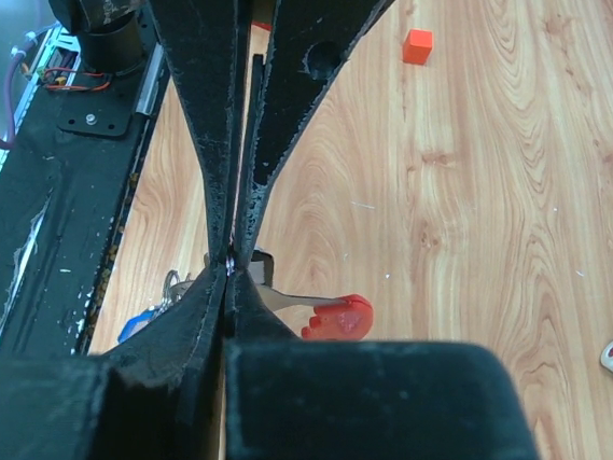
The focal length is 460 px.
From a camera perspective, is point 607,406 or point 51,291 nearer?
point 51,291

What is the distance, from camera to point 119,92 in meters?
0.451

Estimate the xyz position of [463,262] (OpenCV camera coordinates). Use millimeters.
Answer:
(138, 29, 435)

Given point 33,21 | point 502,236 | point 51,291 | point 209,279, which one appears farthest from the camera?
point 33,21

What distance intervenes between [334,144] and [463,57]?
0.202m

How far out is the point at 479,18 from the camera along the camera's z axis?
0.577 meters

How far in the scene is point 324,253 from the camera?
41.8 centimetres

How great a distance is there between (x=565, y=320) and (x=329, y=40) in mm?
413

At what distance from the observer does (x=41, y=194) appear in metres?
0.396

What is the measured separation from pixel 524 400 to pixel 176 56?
395 mm

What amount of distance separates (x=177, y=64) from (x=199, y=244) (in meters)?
0.320

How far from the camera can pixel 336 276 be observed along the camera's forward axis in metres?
0.410

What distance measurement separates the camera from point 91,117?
0.433 meters

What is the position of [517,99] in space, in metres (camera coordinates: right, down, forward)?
(0.226, -0.141, 0.528)

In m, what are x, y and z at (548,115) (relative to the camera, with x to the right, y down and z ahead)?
(0.255, -0.122, 0.525)

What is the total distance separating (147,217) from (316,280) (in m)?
0.162

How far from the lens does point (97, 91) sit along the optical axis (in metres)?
0.448

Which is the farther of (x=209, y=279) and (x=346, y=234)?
(x=346, y=234)

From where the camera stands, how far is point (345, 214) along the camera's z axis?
1.434ft

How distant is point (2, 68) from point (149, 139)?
0.185 m

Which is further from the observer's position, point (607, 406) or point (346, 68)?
point (346, 68)

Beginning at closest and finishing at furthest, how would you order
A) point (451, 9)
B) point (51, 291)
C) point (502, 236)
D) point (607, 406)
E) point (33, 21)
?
point (51, 291) < point (607, 406) < point (502, 236) < point (33, 21) < point (451, 9)

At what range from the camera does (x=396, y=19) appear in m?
0.558
